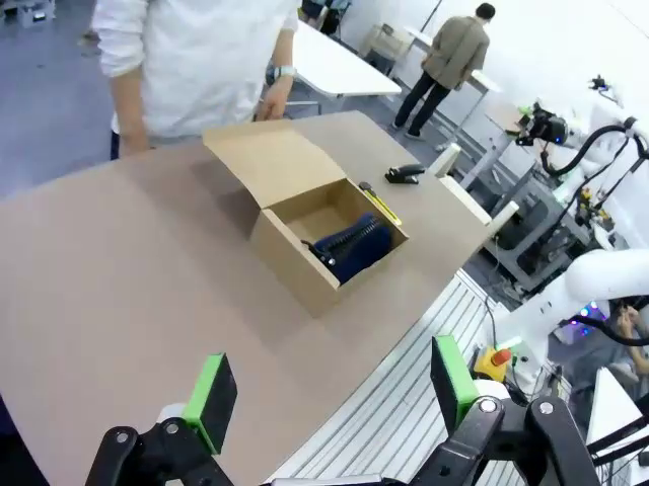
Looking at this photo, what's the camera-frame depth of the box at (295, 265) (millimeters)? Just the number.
586
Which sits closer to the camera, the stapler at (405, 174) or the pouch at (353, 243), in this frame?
pouch
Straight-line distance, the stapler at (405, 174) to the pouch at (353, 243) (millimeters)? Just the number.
443
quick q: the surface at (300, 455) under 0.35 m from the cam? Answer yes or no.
No.
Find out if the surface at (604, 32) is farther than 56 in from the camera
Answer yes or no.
Yes.
